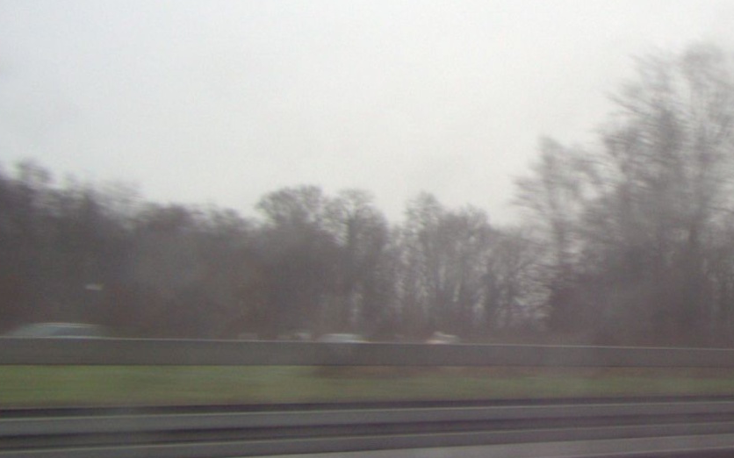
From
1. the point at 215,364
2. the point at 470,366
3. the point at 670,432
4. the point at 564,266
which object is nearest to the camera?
the point at 215,364

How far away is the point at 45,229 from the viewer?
620cm

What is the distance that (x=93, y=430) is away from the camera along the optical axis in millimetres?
6157

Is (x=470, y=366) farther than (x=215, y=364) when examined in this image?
Yes

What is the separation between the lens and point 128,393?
641 centimetres

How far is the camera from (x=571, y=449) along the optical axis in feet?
25.3

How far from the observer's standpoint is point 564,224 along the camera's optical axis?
5540 centimetres

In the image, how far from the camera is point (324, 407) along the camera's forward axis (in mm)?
6628

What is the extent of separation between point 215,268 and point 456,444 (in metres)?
2.67

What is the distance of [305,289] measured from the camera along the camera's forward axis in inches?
271

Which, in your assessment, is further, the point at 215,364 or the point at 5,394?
the point at 215,364

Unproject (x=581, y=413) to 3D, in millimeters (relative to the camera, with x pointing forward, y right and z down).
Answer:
(7375, 1878, 1555)

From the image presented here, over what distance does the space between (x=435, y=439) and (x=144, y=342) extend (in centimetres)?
231

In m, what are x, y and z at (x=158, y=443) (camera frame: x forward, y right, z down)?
(6.23, -1.41, 1.43)

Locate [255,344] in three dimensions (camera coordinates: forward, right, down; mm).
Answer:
(6692, -808, 834)

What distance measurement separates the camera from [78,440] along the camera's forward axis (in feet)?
20.1

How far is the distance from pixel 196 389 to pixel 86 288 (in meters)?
1.00

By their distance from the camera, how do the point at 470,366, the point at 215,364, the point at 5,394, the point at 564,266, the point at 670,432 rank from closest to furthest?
the point at 5,394 < the point at 215,364 < the point at 470,366 < the point at 670,432 < the point at 564,266

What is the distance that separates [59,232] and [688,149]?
21.9ft

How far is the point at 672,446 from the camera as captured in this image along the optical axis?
898 cm

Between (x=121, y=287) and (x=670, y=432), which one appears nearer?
(x=121, y=287)

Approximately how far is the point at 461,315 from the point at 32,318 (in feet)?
10.3

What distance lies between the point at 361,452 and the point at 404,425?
404mm
